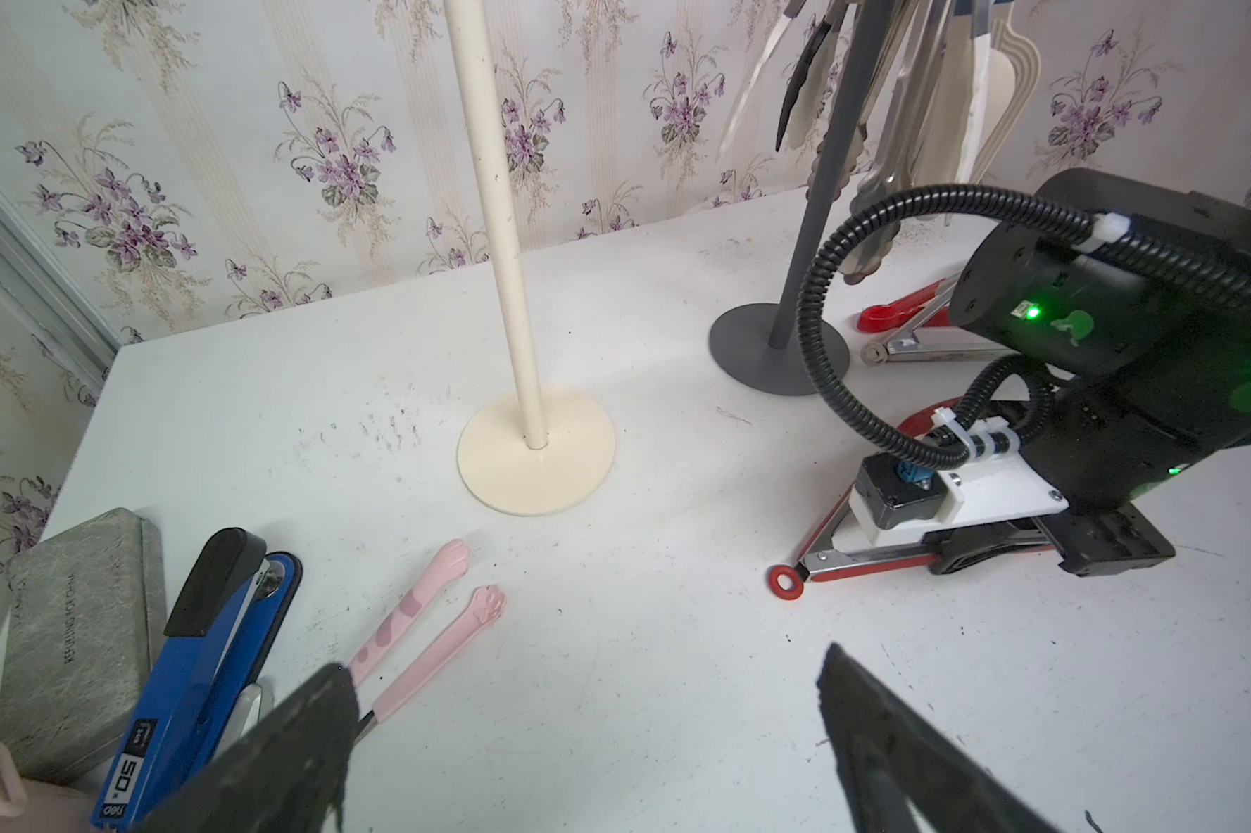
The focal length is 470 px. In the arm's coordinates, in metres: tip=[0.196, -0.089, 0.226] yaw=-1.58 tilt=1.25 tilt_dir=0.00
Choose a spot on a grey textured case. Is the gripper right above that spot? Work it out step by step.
Grey textured case: at (74, 644)
Spot straight below the gripper: (606, 826)
Error right in the image ≈ -0.321 m
Error up in the image ≈ 0.079 m
Image right, in the arm's axes = (cos(yaw), sin(yaw)) = (cos(-1.58), sin(-1.58)) = (-0.009, -1.000)
Image up, in the arm's axes = (-sin(yaw), cos(yaw)) = (1.000, -0.009)
Move = error right * image right + error up * image up = -0.321 * (-0.009, -1.000) + 0.079 * (1.000, -0.009) = (0.082, 0.320) m
Target = tip + move = (0.196, -0.089) + (0.082, 0.320) = (0.278, 0.231) m
Distance to move = sqrt(0.082^2 + 0.320^2) = 0.330 m
Lined up (within 0.02 m)? 0.330 >= 0.02, so no
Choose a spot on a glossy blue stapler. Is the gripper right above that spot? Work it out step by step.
Glossy blue stapler: at (212, 658)
Spot straight below the gripper: (606, 826)
Error right in the image ≈ -0.231 m
Error up in the image ≈ 0.071 m
Image right, in the arm's axes = (cos(yaw), sin(yaw)) = (cos(-1.58), sin(-1.58)) = (-0.009, -1.000)
Image up, in the arm's axes = (-sin(yaw), cos(yaw)) = (1.000, -0.009)
Move = error right * image right + error up * image up = -0.231 * (-0.009, -1.000) + 0.071 * (1.000, -0.009) = (0.073, 0.230) m
Target = tip + move = (0.196, -0.089) + (0.073, 0.230) = (0.269, 0.141) m
Distance to move = sqrt(0.073^2 + 0.230^2) = 0.241 m
Lined up (within 0.02 m)? 0.241 >= 0.02, so no
